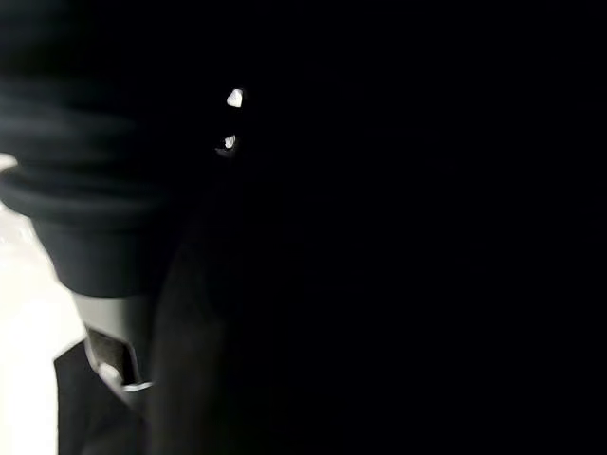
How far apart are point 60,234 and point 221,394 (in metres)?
0.076

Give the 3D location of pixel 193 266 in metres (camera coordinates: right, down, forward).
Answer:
(-0.021, 0.006, 0.067)

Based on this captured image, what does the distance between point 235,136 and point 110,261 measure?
54mm

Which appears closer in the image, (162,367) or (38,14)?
(162,367)

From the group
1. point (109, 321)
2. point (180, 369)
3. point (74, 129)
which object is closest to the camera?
point (180, 369)

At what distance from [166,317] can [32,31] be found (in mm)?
117

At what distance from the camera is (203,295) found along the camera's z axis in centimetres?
6.4

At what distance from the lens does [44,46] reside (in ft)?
0.356

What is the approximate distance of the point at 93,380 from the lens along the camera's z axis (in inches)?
5.83

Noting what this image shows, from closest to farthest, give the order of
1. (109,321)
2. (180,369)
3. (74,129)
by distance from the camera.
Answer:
(180,369) < (74,129) < (109,321)

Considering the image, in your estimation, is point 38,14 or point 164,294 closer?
point 164,294

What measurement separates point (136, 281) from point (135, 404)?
119 millimetres

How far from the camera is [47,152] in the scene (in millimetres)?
99

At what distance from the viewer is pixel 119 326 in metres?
0.163

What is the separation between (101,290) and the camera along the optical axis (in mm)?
95

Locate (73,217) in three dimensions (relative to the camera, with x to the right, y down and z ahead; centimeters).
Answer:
(-6.7, -0.8, 9.4)

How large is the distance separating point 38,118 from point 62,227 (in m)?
0.039

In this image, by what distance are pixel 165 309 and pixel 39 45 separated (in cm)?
11.3

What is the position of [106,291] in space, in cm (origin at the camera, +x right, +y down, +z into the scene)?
(-5.8, 1.6, 9.5)

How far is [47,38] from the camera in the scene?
107mm

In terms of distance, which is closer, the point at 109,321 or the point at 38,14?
the point at 38,14

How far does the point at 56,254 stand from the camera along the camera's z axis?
93 millimetres

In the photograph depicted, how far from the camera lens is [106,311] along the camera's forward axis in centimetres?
12.9
